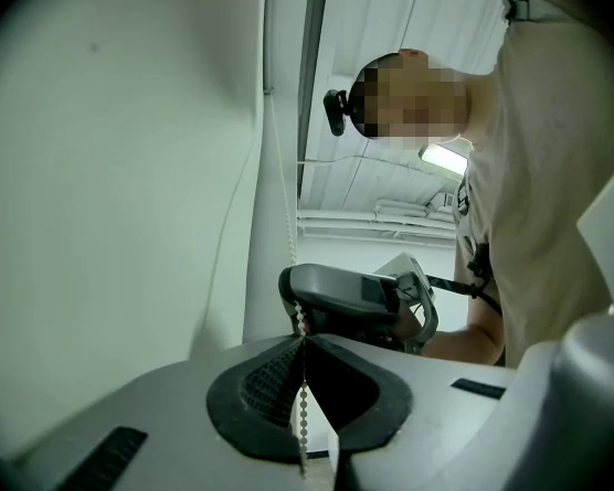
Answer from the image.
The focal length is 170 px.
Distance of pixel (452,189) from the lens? It's about 184.9 cm away.
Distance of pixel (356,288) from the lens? It's about 12.5 cm away.
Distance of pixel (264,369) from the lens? It's about 6.4 cm away.
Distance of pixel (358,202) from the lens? It's about 216.8 cm away.
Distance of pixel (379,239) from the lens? It's about 229.6 cm away.
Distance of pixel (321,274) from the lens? It's about 11.5 cm away.
